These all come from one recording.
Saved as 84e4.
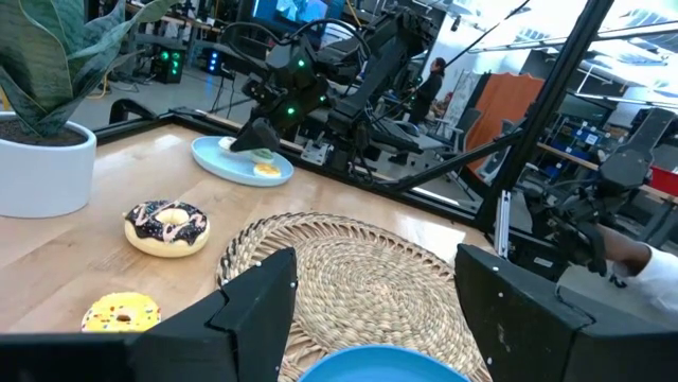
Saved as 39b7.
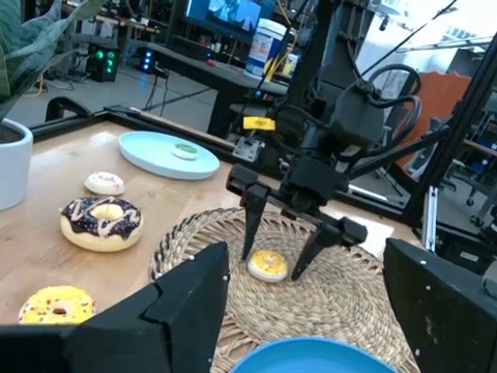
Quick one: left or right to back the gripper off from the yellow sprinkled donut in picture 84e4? right
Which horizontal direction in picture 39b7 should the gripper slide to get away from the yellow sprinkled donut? right
